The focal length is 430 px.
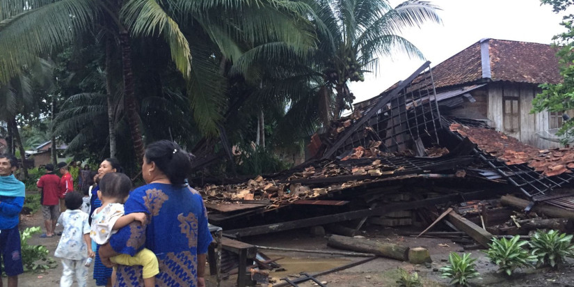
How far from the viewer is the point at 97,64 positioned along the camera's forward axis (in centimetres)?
1523

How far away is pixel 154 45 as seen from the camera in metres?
11.9

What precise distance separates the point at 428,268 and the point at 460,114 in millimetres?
9225

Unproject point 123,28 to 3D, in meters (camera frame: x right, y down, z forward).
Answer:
(-3.63, -2.56, 9.63)

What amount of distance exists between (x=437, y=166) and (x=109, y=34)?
28.5 feet

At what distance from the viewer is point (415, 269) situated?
6273 mm

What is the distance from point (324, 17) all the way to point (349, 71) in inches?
67.7

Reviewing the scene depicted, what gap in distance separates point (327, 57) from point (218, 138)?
4.06 m

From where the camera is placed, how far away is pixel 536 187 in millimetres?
8750

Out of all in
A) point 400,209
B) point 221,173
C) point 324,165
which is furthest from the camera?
point 221,173

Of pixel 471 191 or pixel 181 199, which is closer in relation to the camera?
pixel 181 199

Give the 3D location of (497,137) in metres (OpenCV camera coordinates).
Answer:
(5.66, -0.16, 11.70)

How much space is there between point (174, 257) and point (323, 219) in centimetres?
582

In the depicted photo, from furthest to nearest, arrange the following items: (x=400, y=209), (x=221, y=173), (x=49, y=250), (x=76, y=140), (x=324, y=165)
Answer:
1. (x=76, y=140)
2. (x=221, y=173)
3. (x=324, y=165)
4. (x=400, y=209)
5. (x=49, y=250)

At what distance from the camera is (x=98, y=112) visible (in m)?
15.1

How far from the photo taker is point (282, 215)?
28.6ft

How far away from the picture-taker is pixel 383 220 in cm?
920

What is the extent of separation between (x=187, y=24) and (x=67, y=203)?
6.55 m

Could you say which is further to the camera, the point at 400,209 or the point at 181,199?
the point at 400,209

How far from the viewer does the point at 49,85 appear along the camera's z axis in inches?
778

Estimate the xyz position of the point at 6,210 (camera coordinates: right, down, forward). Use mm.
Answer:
(-2838, 680, 4395)

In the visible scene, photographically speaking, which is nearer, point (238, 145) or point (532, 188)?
point (532, 188)

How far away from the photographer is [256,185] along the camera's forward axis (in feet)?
30.9
